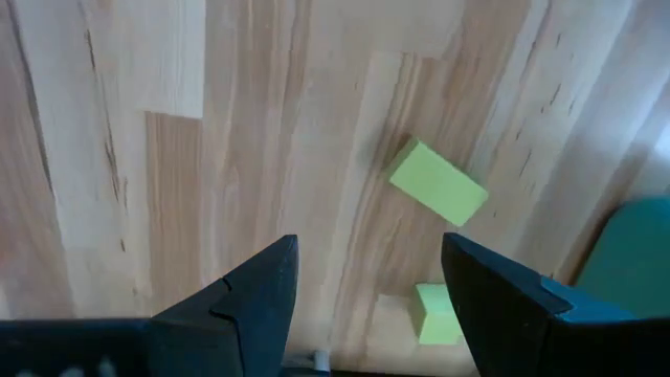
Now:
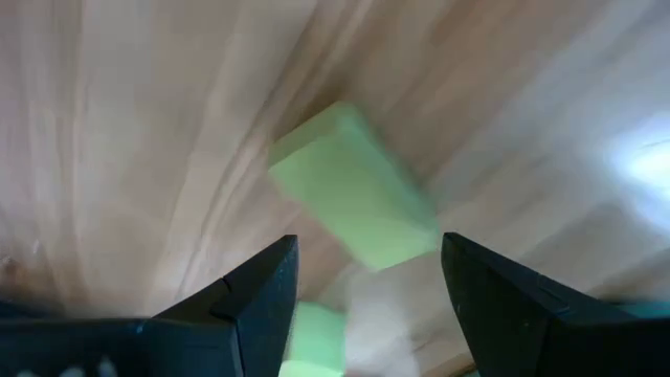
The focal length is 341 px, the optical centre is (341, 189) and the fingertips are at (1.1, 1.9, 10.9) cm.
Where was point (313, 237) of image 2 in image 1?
[418, 215]
